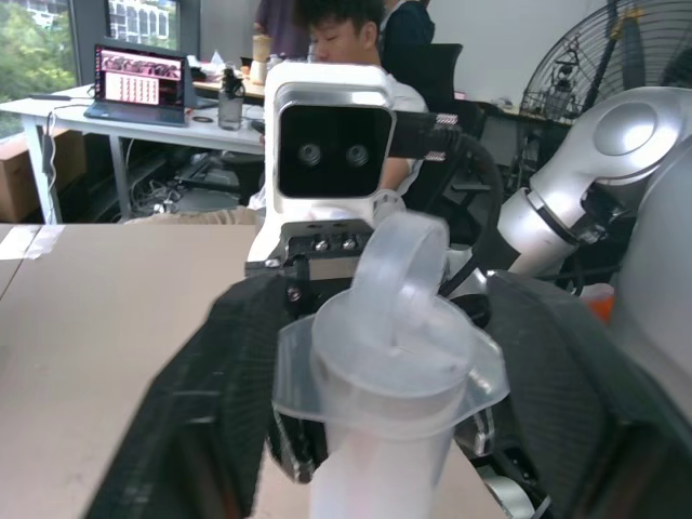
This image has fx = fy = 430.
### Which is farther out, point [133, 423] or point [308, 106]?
Point [308, 106] is farther.

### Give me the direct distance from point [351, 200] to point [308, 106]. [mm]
Around 42 mm.

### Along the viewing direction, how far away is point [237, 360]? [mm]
Estimated at 67 mm.

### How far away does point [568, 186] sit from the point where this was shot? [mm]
Around 298 mm.

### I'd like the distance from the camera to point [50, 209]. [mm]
Around 1227 mm.

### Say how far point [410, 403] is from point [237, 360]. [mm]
Somewhere around 38 mm.

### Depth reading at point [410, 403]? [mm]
Depth: 87 mm.

